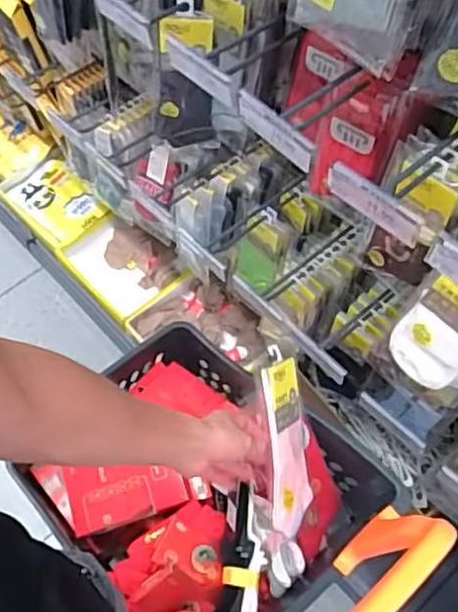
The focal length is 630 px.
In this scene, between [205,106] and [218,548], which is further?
[205,106]

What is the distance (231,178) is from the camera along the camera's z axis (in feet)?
3.691

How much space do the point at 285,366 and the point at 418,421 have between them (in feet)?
1.144

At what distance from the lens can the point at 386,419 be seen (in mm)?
837

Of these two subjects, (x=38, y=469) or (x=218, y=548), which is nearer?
(x=218, y=548)

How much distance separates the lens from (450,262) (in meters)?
0.585

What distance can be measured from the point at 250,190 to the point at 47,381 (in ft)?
2.593

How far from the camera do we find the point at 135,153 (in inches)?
43.39

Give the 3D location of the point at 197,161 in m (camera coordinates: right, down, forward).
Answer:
(-0.063, -0.258, 1.154)

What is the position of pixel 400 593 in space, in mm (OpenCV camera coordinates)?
(145, 249, 549)

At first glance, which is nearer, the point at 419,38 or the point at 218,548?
the point at 419,38

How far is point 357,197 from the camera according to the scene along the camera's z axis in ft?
2.037

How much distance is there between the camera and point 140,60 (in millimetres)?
1021

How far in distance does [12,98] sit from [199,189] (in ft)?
1.984

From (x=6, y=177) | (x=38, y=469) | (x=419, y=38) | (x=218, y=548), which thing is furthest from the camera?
(x=6, y=177)

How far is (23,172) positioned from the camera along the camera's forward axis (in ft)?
5.243

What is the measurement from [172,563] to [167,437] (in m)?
0.344

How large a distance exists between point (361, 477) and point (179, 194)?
0.550m

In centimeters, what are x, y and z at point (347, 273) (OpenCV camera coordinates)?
(18.6, -4.9, 104.8)

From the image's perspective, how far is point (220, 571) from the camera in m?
0.808

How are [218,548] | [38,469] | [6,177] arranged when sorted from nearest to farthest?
[218,548] < [38,469] < [6,177]

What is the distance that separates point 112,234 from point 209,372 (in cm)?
64.0

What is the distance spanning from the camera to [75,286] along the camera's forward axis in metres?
1.503
